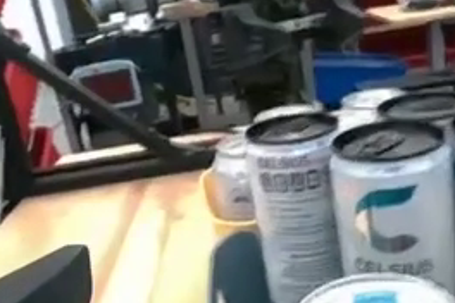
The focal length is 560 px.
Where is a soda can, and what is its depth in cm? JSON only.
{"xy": [392, 154], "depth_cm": 25.3}
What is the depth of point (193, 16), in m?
2.802
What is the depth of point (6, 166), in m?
0.761
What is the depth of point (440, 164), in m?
0.249
